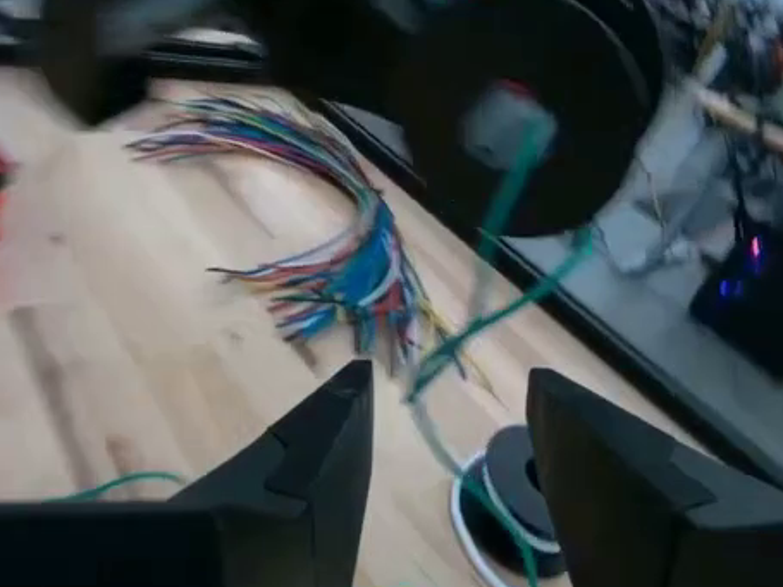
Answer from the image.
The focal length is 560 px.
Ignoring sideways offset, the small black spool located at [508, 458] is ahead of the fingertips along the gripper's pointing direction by 136 millimeters.
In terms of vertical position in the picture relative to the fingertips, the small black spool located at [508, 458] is further down.
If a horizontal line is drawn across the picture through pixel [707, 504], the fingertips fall above it.
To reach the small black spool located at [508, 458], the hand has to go right.
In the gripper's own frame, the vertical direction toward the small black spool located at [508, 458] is down.
